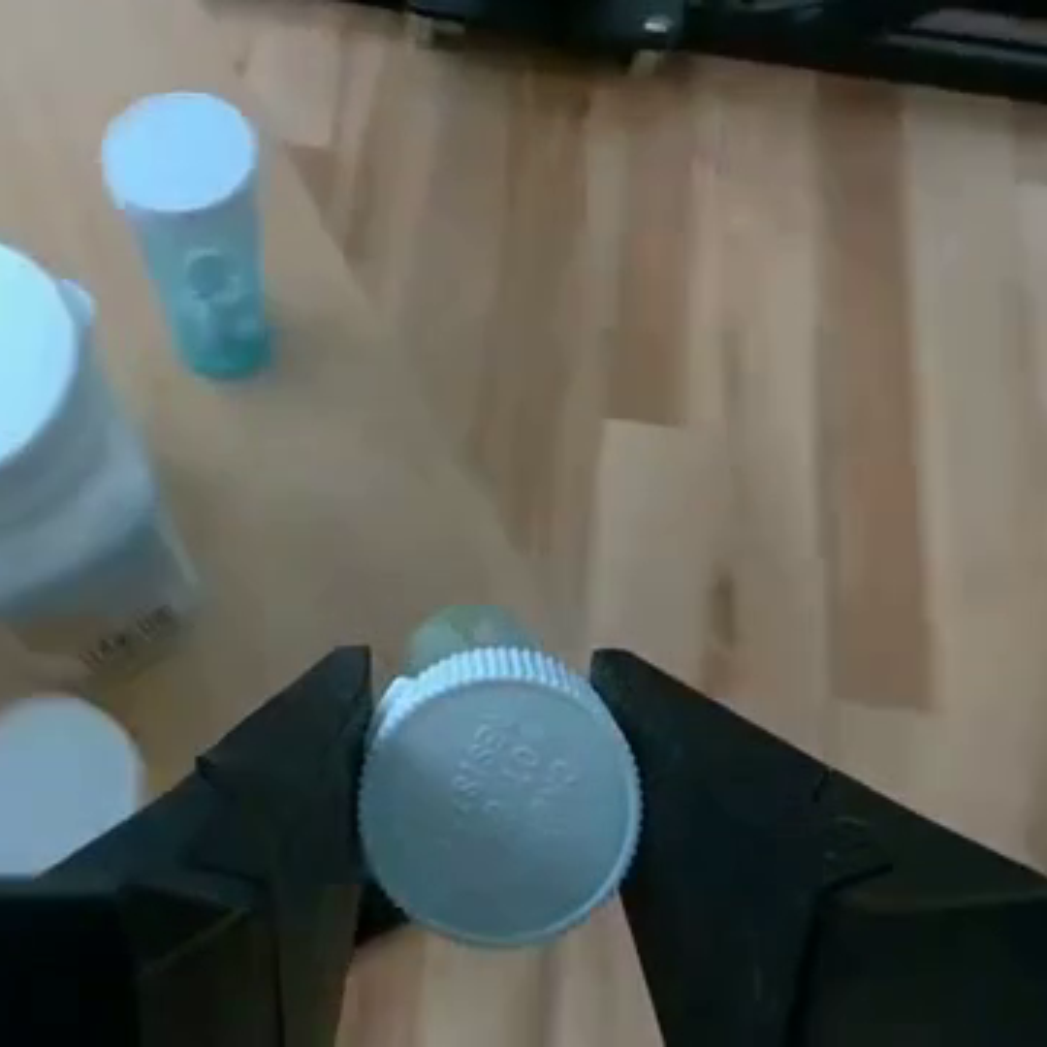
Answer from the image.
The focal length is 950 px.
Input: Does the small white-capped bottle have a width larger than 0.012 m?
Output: yes
